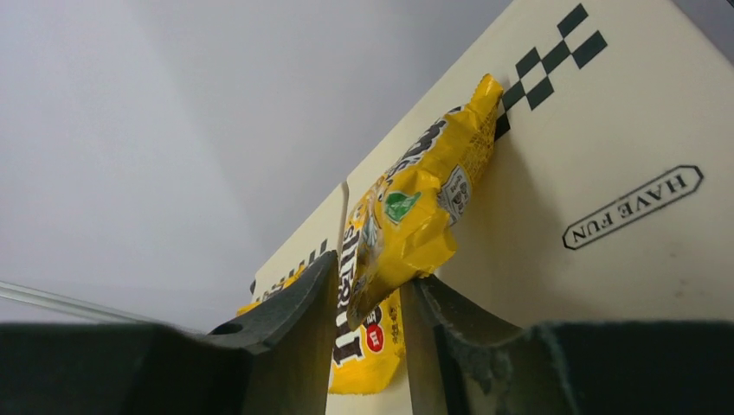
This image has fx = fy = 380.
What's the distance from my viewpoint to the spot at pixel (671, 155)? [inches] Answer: It's 4.1 in away.
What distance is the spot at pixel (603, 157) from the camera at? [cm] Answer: 12.2 cm or so.
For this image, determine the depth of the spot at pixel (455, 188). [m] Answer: The spot at pixel (455, 188) sits about 0.133 m away.
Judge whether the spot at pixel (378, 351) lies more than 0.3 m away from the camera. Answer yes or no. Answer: No.
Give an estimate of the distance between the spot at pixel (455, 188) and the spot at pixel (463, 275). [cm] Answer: Just about 4.6 cm.
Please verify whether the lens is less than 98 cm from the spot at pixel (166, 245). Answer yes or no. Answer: Yes.
